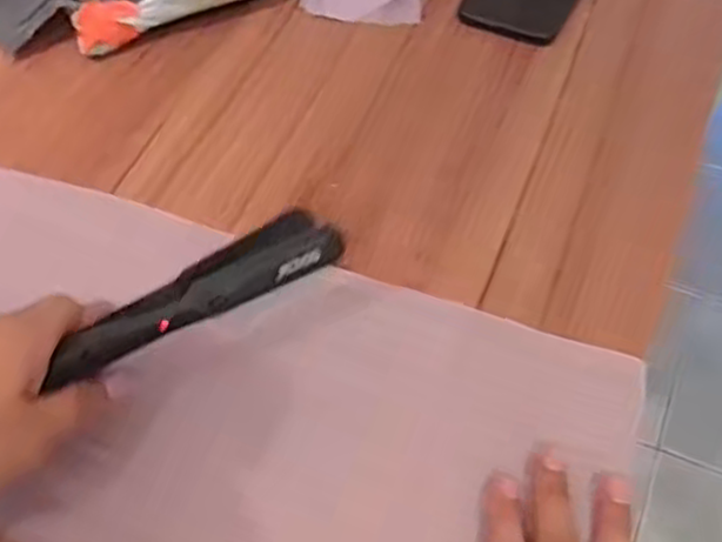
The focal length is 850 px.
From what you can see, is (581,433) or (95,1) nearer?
(581,433)

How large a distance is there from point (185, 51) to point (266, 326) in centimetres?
26.8

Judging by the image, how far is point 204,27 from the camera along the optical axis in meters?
0.664

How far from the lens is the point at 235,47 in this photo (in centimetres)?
65.1

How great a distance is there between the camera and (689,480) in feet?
3.899

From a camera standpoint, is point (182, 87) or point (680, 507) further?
point (680, 507)

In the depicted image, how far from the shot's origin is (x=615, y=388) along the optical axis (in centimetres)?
48.0

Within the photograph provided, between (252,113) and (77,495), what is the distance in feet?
0.954

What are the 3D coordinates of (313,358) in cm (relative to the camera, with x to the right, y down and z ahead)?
(-2.7, 4.9, 48.0)

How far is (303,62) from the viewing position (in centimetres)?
64.2

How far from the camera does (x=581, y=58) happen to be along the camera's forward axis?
63.5 centimetres

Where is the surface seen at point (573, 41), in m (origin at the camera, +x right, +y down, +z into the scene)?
(0.161, -0.174, 0.644)

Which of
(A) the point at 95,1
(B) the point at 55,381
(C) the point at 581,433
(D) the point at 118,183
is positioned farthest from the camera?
(A) the point at 95,1

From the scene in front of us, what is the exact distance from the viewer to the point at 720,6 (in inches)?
26.60

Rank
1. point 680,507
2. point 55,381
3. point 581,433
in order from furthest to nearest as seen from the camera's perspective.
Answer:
point 680,507
point 581,433
point 55,381

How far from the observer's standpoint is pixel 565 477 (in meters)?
0.438

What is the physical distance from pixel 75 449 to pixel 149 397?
0.156ft

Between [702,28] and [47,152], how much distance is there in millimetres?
501

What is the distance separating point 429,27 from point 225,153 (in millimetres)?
197

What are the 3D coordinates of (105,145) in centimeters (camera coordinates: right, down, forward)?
(-18.2, -9.0, 59.9)

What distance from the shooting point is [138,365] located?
0.482 meters

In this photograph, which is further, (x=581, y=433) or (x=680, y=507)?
(x=680, y=507)

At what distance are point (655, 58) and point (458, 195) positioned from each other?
0.206 metres
